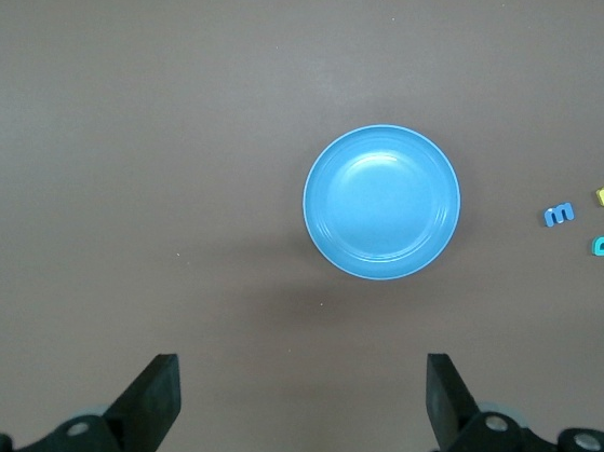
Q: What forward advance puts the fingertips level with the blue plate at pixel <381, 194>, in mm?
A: 384 millimetres
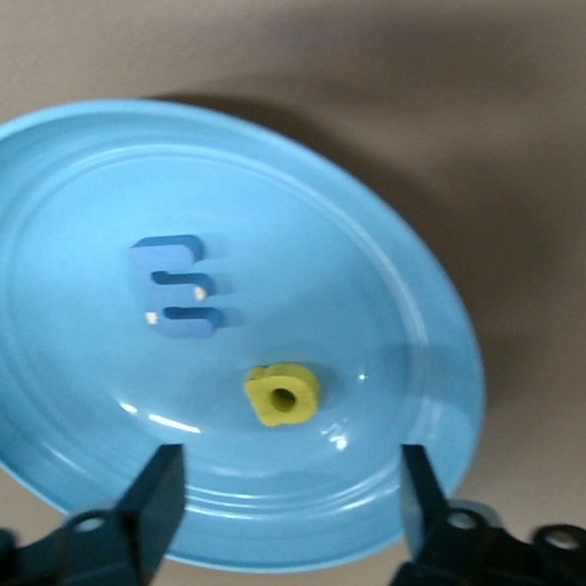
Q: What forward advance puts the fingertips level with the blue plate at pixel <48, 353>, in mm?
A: 38 millimetres
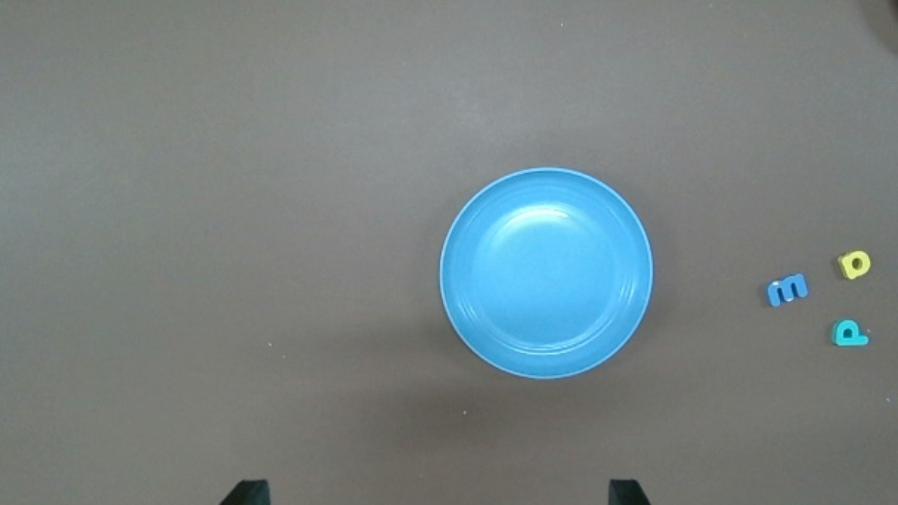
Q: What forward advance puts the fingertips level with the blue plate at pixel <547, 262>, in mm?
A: 388 millimetres
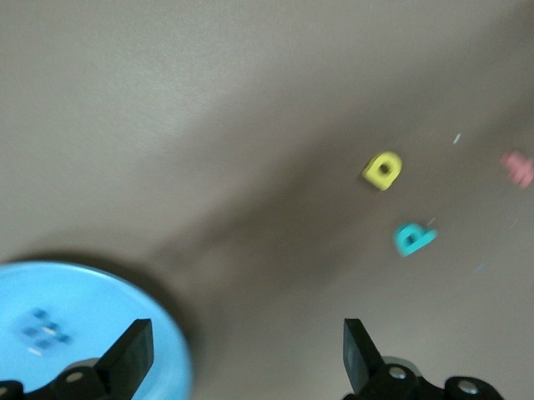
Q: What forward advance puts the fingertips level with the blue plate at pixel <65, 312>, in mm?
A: 87 millimetres
